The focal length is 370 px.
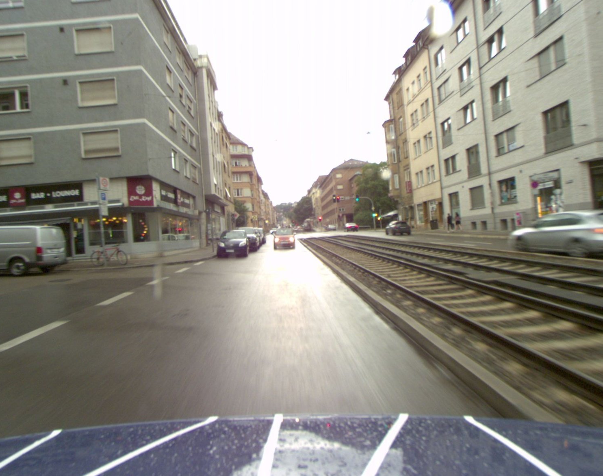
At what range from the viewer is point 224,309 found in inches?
305

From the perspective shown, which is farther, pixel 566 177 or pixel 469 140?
pixel 469 140

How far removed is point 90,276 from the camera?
555 inches

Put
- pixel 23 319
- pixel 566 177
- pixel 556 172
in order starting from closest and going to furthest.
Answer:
pixel 23 319 < pixel 556 172 < pixel 566 177

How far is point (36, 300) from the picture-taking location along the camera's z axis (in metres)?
9.09

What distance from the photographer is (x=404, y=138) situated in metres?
47.7

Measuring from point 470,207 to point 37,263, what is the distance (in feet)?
103

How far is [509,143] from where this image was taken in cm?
2676

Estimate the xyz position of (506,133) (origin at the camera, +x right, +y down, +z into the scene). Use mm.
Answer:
(14373, -7436, 26963)

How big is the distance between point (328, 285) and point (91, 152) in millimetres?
15316

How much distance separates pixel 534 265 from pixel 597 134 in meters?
13.3

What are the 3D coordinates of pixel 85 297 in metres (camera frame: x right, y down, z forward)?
(-5.66, 1.56, 9.36)

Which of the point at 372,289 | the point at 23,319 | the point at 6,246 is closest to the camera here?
the point at 23,319

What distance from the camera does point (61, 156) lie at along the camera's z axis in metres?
19.0

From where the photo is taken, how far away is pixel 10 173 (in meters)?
18.2

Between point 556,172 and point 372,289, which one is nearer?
point 372,289

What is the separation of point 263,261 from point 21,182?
13365mm

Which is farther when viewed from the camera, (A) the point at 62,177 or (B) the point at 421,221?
(B) the point at 421,221

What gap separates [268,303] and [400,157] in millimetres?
46132

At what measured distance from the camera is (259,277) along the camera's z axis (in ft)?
40.7

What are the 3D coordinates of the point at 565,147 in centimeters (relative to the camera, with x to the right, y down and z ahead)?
(1478, -516, 2175)

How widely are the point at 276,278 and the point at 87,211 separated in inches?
479

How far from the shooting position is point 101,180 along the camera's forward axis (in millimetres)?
16272
